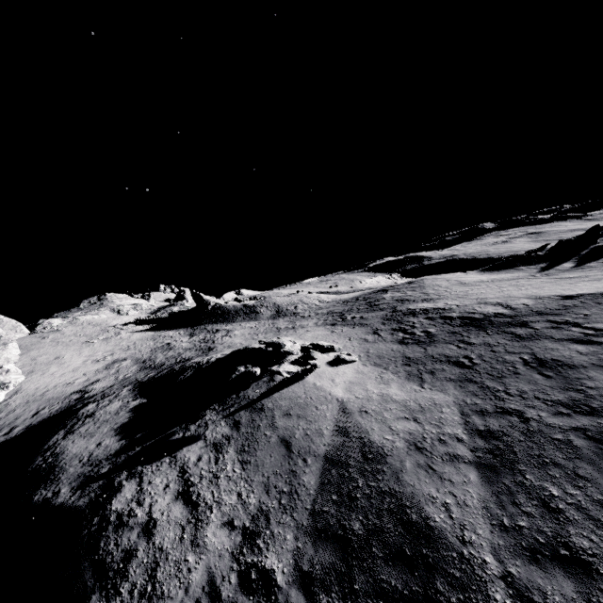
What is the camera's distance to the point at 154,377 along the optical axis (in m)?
20.4

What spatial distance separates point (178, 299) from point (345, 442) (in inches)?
2807

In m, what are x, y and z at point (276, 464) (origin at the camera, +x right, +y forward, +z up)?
(-0.76, 9.22, -4.97)

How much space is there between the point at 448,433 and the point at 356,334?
11.1 meters

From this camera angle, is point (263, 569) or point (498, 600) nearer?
point (498, 600)

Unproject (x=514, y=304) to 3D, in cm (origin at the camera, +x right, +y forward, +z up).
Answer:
(1269, 1792, -20)

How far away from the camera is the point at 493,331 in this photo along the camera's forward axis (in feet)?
48.0

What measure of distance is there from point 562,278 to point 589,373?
1803 centimetres

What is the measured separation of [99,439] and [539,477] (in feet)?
49.2

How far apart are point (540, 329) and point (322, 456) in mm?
11470

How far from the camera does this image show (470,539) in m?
5.92

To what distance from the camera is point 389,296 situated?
29.7 m

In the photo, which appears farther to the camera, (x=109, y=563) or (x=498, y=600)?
(x=109, y=563)

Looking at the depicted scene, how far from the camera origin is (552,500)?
6.13m

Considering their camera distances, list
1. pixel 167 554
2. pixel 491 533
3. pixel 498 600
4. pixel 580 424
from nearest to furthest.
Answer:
pixel 498 600 → pixel 491 533 → pixel 167 554 → pixel 580 424

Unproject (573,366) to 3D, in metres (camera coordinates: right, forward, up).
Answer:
(9.09, 10.09, -2.16)

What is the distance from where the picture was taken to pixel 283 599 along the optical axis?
235 inches

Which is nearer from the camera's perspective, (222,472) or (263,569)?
(263,569)

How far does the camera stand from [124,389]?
1945 cm

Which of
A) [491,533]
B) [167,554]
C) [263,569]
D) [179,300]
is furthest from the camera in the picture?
[179,300]

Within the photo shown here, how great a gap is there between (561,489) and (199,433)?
34.1 ft

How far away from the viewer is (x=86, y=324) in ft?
162

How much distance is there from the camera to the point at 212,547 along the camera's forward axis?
7016 millimetres
